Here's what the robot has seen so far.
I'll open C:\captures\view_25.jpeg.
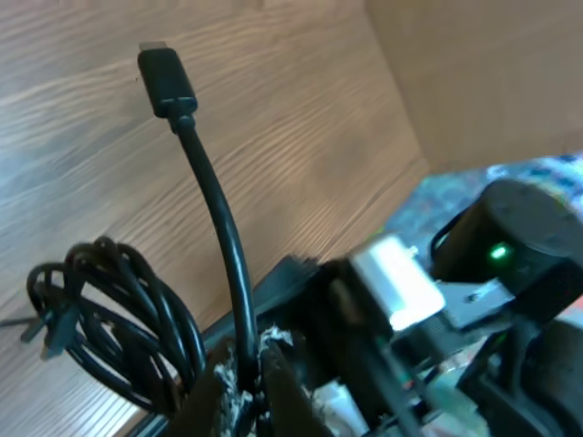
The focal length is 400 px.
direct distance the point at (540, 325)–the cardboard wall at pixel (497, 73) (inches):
23.5
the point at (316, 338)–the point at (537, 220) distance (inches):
5.6
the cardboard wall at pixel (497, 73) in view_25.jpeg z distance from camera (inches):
27.8
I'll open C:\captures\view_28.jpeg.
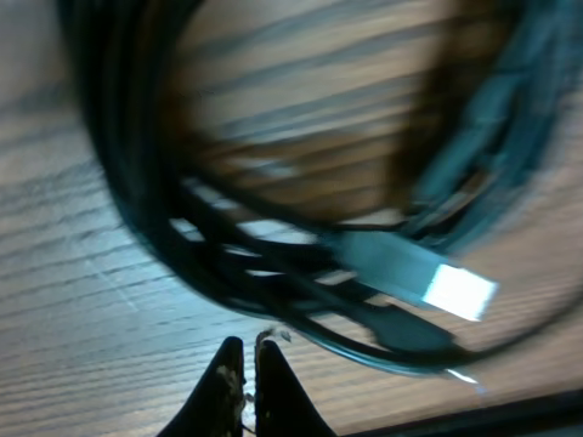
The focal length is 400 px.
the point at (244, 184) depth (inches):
4.7
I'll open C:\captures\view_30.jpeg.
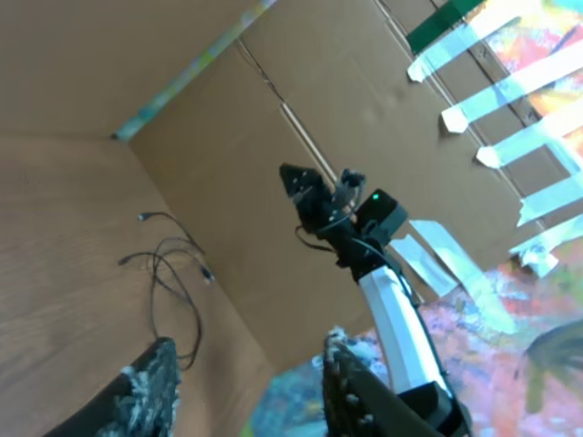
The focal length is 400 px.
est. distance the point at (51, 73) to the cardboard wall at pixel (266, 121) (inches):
19.7
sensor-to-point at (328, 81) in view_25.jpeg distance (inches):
27.0
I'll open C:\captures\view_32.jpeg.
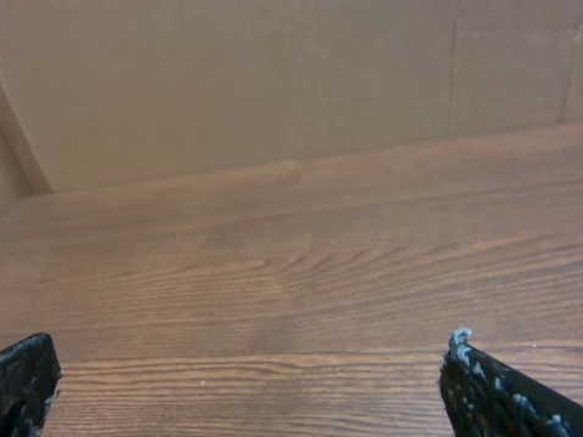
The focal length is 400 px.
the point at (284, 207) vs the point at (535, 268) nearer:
point at (535, 268)
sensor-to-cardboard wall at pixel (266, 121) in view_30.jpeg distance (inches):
40.1
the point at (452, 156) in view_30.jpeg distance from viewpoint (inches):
36.5
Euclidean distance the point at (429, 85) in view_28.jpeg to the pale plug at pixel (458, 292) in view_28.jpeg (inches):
2.3
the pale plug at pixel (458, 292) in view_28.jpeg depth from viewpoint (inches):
4.5
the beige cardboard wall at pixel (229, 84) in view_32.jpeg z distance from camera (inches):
22.7
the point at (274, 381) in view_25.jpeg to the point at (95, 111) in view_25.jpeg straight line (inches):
17.5
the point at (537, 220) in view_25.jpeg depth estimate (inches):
8.7
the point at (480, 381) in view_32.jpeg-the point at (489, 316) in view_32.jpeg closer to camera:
point at (480, 381) in view_32.jpeg
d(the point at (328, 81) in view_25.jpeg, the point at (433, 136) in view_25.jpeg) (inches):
11.0
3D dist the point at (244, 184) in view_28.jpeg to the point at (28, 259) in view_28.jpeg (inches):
2.8
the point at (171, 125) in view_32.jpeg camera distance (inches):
24.1
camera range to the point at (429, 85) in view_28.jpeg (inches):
4.6
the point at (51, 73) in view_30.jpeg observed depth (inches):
28.2
